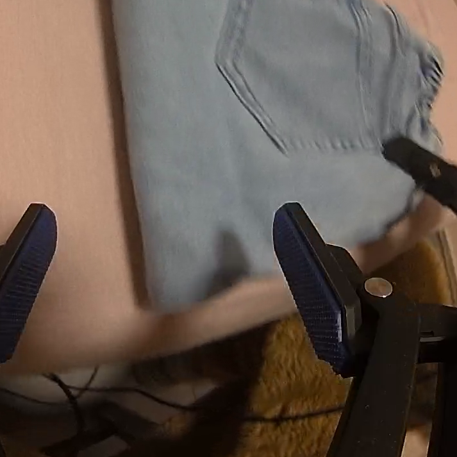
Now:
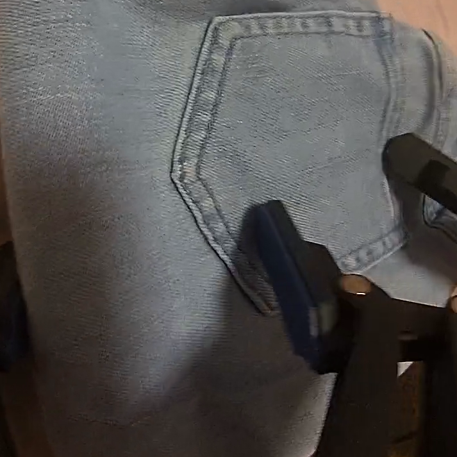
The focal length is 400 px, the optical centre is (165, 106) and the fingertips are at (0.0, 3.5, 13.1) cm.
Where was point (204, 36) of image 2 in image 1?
out of view
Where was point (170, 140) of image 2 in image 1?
[215, 44]
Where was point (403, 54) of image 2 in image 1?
[369, 13]
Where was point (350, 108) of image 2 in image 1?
[331, 40]
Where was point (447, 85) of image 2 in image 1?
[404, 39]
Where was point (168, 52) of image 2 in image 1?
out of view
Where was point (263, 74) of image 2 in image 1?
[272, 14]
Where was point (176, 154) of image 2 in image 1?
[219, 54]
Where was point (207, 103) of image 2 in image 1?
[237, 28]
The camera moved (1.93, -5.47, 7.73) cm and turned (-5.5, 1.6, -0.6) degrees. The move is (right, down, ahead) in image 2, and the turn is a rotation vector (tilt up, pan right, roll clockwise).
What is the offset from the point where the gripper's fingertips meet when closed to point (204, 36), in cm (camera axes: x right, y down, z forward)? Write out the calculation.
Match in image 1: out of view, so can't triangulate
Estimated depth ~ 13.1 cm
Right of the camera = (x - centre x) * depth / focal length = (204 - 165) * 13.1 / 400 = 1.3 cm
Down from the camera = (y - centre y) * depth / focal length = (36 - 106) * 13.1 / 400 = -2.3 cm
From the fingertips = (right, down, depth) - fingertips = (1.3, -2.3, 13.1) - (0.0, 3.5, 13.1) = (1.3, -5.8, 0.0) cm
Between the fingers? no
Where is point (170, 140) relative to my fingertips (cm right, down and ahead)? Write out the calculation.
Match in image 1: (215, 44)
Lens distortion: small
With the camera's turn undone = (215, 44) rotated by (5.5, -1.6, 0.6) degrees = (205, 5)
Shift in y = 5 - 140 = -135 px
Pixels from centre = 5 - 106 = -101 px
Depth = (focal length * move down - pixels from centre * move ahead) / shift = (400 * (-5.47) - (-101) * 7.73) / (-135) = (-2188 - (-780.73)) / (-135) = -1407.27 / (-135) = 10.4 cm
Right of the camera = (x - centre x) * depth / focal length = (170 - 165) * 10.4 / 400 = 0.1 cm
Down from the camera = (y - centre y) * depth / focal length = (140 - 106) * 10.4 / 400 = 0.9 cm
From the fingertips = (right, down, depth) - fingertips = (0.1, 0.9, 10.4) - (0.0, 3.5, 13.1) = (0.1, -2.6, -2.7) cm
Between the fingers? no
